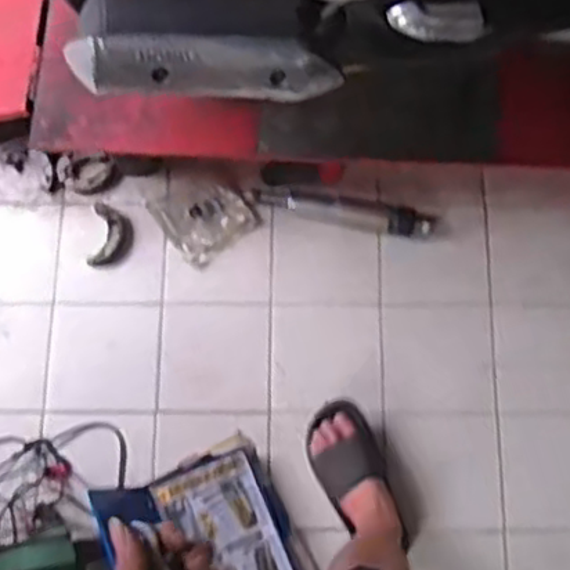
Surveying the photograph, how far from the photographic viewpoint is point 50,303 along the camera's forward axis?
5.280 feet

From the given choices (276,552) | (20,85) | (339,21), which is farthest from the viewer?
(20,85)

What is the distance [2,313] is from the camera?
1616 millimetres

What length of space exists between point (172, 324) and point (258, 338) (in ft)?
0.540

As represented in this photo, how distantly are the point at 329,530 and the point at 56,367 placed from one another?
59.1 cm

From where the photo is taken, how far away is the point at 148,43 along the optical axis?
1098mm

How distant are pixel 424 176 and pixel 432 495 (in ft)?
1.971

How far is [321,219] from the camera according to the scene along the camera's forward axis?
63.46 inches

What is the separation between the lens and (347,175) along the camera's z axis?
1596mm

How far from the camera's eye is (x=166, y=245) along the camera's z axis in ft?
5.300

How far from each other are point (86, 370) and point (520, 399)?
804 mm

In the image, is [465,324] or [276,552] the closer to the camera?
[276,552]

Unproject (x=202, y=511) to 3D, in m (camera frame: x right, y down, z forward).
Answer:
(-0.140, 0.386, 1.421)

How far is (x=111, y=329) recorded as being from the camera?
1.584 m

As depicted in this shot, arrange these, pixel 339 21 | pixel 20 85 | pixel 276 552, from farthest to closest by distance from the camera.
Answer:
pixel 20 85 > pixel 276 552 > pixel 339 21

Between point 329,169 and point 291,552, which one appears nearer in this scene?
point 291,552

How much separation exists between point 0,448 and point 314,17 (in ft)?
3.050

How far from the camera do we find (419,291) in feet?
5.186

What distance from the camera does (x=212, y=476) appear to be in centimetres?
143.5

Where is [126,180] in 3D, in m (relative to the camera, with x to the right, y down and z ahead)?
(-0.308, -0.203, 1.651)

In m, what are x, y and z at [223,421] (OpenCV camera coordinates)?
(-0.112, 0.248, 1.520)

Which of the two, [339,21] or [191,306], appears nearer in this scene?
[339,21]

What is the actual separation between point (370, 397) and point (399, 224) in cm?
33.4
